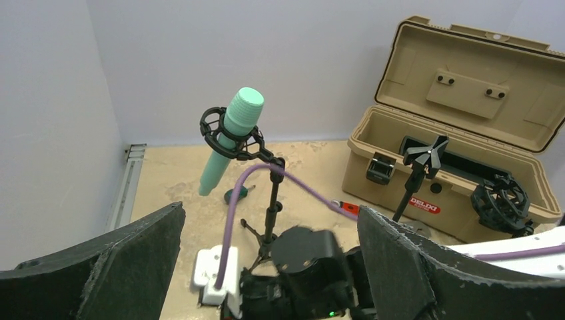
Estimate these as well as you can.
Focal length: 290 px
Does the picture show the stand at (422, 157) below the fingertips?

No.

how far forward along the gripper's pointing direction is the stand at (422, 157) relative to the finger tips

19.5 centimeters.

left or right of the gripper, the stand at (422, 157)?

Right.

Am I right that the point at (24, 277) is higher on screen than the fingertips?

No.

